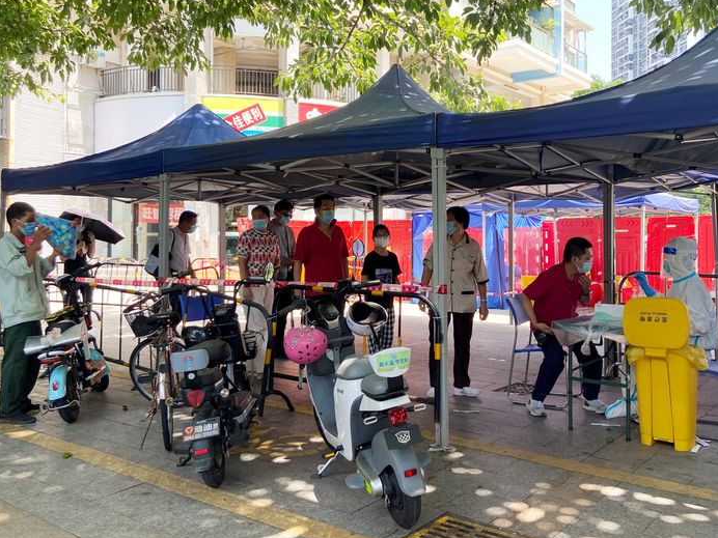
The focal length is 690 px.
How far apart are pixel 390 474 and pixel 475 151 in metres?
2.85

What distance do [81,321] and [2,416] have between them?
0.95 metres

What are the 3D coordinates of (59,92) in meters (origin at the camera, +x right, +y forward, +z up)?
(-8.43, 19.76, 4.97)

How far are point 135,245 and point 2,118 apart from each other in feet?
16.1

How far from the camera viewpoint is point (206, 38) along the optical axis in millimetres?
20256

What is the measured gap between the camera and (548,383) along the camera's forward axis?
5.66 metres

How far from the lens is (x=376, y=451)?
11.9ft

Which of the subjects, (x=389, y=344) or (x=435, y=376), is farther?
(x=389, y=344)

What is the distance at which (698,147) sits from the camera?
597cm

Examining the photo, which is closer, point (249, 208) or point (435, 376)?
point (435, 376)

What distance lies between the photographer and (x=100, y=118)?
20.3 meters

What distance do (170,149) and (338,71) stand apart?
5.44 meters

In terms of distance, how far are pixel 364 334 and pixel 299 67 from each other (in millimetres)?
8215

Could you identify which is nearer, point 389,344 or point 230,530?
point 230,530

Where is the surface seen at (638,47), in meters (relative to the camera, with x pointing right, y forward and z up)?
(19.31, 47.20, 15.34)

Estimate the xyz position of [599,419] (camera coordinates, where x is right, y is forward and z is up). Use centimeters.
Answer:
(198, 563, -124)

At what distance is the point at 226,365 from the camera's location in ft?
16.9

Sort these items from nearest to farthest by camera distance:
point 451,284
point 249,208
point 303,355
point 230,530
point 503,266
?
1. point 230,530
2. point 303,355
3. point 451,284
4. point 503,266
5. point 249,208

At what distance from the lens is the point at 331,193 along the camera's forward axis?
979 cm

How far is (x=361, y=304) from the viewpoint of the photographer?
4513 mm

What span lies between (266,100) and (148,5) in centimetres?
1154

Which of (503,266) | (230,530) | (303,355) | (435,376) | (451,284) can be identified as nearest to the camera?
(230,530)

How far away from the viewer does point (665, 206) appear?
14.5 m
